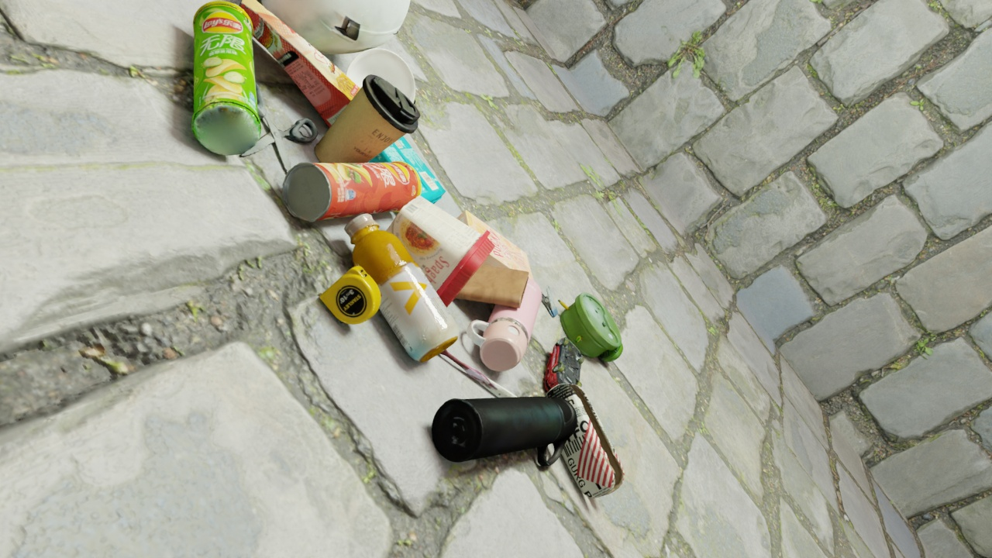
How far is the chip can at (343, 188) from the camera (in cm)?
91.3
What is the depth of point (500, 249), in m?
1.181
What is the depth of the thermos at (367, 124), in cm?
95.0
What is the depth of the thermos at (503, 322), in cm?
103.4
